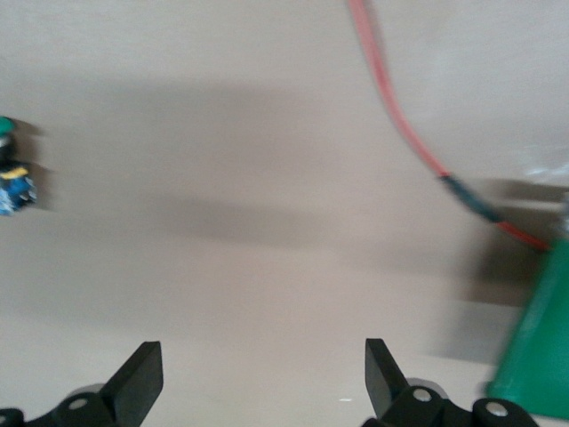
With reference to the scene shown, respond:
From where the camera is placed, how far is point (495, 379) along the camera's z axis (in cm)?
27.2

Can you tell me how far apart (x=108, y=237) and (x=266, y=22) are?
237 mm

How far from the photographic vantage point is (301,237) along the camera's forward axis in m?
0.306

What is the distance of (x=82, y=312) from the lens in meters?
0.369

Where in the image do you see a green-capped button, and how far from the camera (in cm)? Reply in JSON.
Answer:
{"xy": [12, 179], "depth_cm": 28.6}

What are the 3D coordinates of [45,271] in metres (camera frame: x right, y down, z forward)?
(-0.248, 0.056, 0.351)

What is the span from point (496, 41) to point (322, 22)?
0.390ft

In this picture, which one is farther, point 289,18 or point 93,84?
point 93,84

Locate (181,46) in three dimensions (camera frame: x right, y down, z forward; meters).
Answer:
(-0.078, -0.126, 0.252)

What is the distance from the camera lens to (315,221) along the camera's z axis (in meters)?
0.299

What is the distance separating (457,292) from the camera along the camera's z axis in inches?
12.31

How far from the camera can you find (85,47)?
259 millimetres

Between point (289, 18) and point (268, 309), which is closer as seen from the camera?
point (289, 18)

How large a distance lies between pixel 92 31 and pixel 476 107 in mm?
288

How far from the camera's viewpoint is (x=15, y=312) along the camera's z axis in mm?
378

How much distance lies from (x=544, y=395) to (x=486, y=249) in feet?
0.379

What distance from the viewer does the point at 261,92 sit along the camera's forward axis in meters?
0.260

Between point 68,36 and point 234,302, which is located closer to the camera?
point 68,36
